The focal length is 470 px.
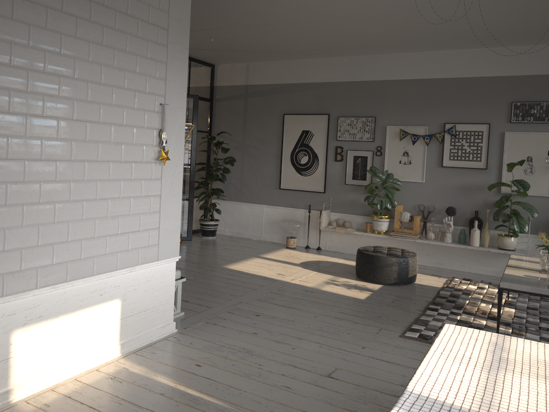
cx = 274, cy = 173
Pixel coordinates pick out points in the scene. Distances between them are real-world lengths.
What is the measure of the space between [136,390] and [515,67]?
580 cm

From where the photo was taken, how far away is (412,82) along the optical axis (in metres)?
6.78

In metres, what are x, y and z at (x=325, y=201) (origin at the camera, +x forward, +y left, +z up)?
(7.44, -0.80, -0.44)

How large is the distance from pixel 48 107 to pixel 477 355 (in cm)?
241

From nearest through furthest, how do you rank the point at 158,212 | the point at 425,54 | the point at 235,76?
the point at 158,212, the point at 425,54, the point at 235,76

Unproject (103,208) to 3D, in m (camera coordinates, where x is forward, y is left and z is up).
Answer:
(3.01, 1.08, -0.22)

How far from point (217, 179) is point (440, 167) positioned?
337cm

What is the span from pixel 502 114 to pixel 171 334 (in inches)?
196

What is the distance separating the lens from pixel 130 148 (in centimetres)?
317

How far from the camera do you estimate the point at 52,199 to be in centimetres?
269

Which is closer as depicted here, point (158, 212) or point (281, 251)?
point (158, 212)

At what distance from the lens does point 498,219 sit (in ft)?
19.4

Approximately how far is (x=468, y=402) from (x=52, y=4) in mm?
2692

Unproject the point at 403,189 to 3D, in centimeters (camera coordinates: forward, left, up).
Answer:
(684, -187, -23)

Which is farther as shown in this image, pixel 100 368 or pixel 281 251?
pixel 281 251

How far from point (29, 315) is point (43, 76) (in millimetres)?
1325

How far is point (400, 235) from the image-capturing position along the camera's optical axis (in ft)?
21.5

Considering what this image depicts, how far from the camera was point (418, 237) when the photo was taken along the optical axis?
255 inches

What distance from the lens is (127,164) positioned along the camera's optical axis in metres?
3.17

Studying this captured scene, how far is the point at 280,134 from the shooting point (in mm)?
7840

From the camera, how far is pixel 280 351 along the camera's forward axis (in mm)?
3443

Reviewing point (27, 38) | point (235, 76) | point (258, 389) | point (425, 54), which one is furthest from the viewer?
point (235, 76)
